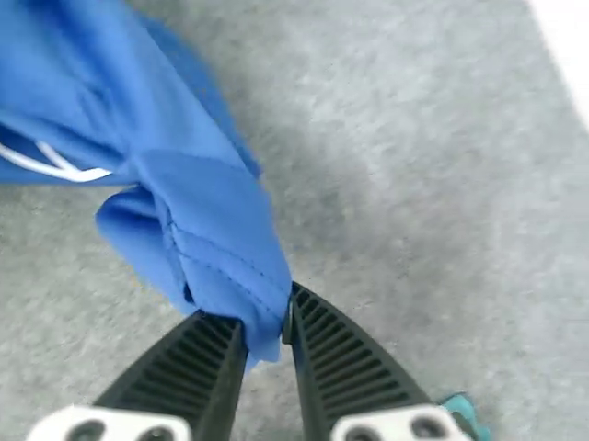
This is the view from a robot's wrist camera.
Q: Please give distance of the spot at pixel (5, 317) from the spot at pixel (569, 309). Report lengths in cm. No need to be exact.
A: 41
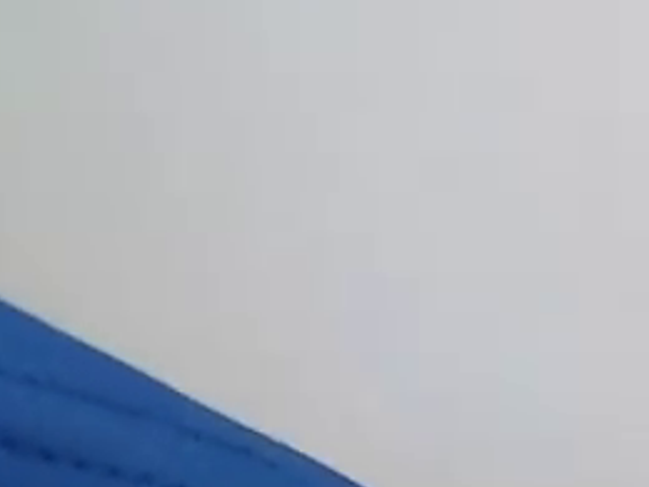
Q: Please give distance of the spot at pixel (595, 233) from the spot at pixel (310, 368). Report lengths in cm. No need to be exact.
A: 7
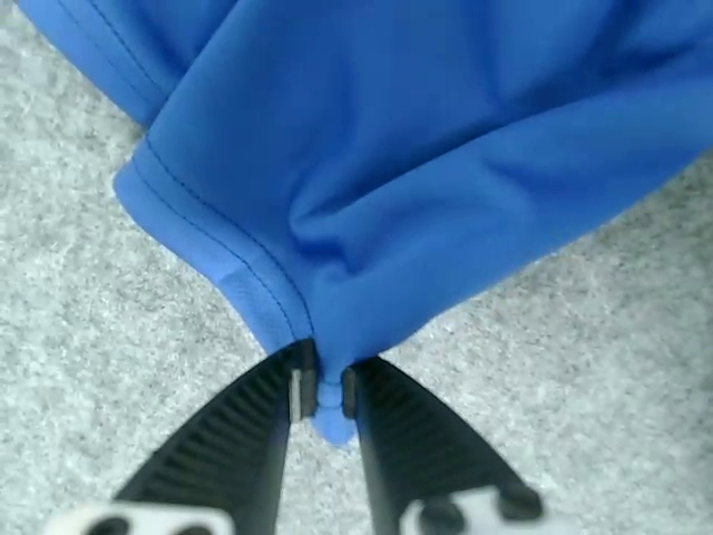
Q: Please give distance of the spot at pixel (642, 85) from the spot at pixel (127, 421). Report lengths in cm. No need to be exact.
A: 20
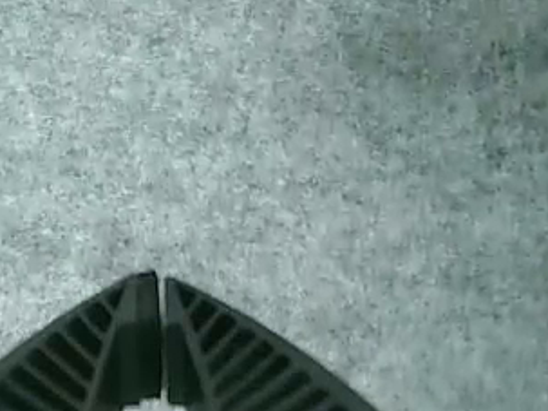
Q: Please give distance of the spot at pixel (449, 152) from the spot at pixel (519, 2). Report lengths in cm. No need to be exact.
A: 5
